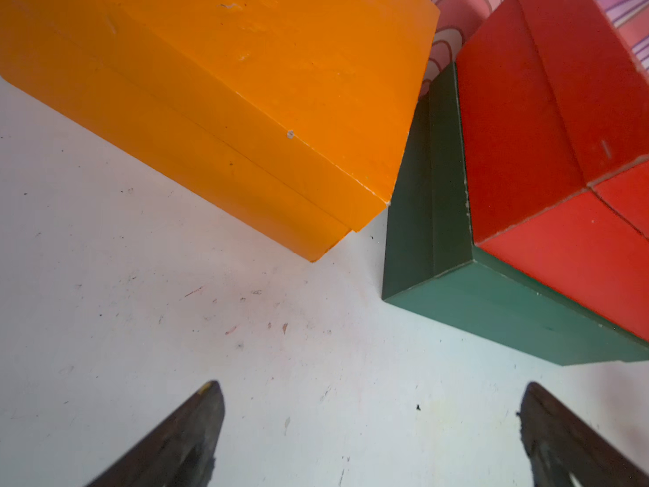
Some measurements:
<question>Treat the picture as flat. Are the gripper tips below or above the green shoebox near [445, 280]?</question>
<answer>Below.</answer>
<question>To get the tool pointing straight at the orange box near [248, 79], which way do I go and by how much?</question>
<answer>0.065 m to the left and 0.084 m up.</answer>
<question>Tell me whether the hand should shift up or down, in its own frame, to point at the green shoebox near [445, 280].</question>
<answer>Down.</answer>
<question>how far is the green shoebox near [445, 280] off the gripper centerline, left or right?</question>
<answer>0.065 m to the right.</answer>
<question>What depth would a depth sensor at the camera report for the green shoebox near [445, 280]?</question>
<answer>0.241 m.</answer>
